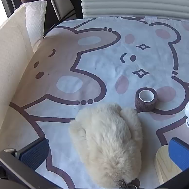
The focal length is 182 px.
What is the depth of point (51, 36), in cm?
54.9
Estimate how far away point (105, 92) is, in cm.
39.0
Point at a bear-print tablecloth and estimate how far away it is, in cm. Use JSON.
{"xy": [158, 55], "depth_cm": 45.4}
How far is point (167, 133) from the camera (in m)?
0.322
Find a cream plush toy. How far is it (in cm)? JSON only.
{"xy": [109, 143], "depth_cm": 24.5}
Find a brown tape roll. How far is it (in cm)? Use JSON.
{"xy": [146, 98], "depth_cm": 35.2}
